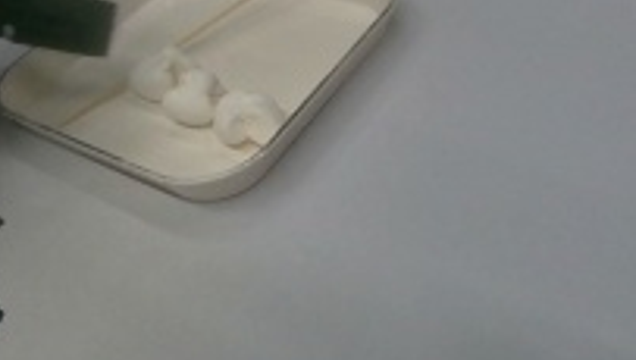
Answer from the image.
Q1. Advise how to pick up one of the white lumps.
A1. Grip it gently to avoid squashing it

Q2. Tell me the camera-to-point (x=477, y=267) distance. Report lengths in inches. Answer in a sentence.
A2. The camera is separated from point (x=477, y=267) by 8.7 inches.

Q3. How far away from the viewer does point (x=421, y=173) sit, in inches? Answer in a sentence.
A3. Measured from the camera, point (x=421, y=173) is 9.9 inches away.

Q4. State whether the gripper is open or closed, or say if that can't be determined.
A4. Can't tell from this view

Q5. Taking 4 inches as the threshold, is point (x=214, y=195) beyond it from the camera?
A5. yes

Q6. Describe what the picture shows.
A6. A blurry view shows a white tray with a dark rim holding a few soft-looking white lumps on a pale grey surface, with a dark object at the top left edge.

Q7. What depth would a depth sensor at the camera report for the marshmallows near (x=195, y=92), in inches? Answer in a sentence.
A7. Seen from the camera, the marshmallows near (x=195, y=92) lies at a depth of 11.1 inches.

